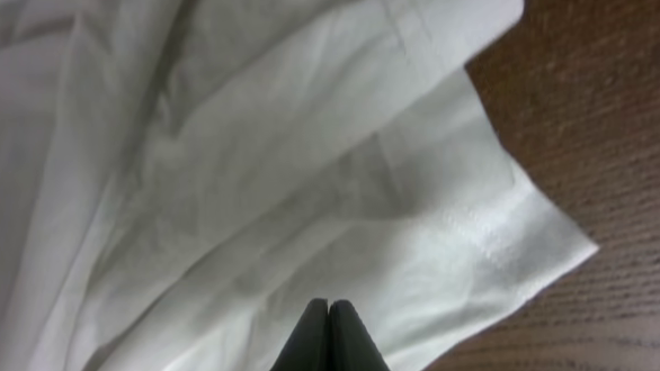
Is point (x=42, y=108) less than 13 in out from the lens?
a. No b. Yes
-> b. Yes
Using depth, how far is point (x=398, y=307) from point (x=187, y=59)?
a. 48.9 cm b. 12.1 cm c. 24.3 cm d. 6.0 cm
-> b. 12.1 cm
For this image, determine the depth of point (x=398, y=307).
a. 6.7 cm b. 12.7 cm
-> b. 12.7 cm
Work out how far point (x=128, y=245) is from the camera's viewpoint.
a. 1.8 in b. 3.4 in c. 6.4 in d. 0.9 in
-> c. 6.4 in
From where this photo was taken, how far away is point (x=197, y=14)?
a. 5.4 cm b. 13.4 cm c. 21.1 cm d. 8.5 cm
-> b. 13.4 cm
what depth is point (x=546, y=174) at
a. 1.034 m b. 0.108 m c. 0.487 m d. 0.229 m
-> b. 0.108 m
